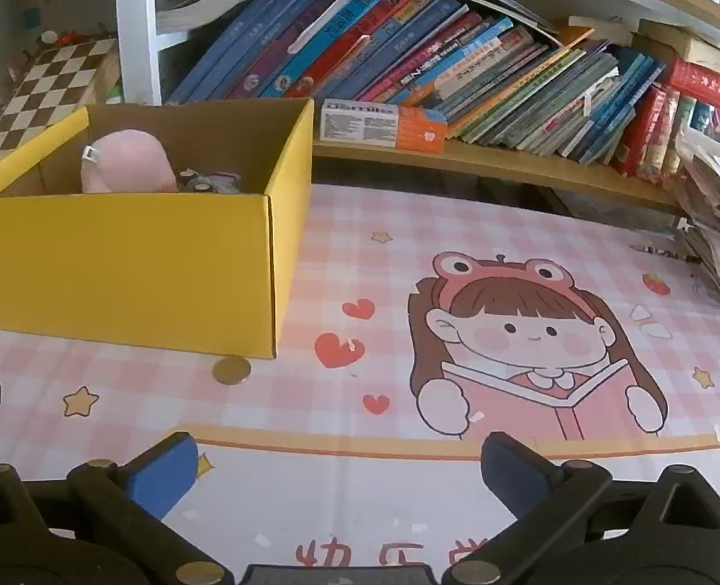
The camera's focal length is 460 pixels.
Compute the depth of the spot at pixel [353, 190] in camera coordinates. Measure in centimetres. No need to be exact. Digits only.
52

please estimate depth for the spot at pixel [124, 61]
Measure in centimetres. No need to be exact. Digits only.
43

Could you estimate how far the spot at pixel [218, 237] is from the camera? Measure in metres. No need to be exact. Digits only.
0.25

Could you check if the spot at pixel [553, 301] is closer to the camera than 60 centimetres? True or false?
true

